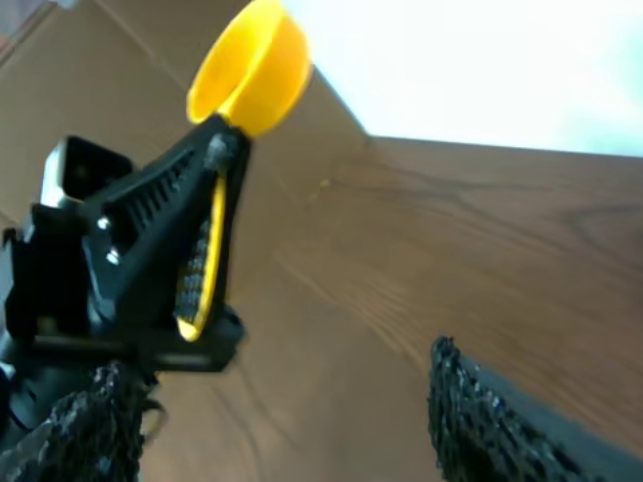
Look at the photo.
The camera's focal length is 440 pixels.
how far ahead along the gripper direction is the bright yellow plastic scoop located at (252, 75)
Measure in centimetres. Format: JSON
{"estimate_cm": 10.2}
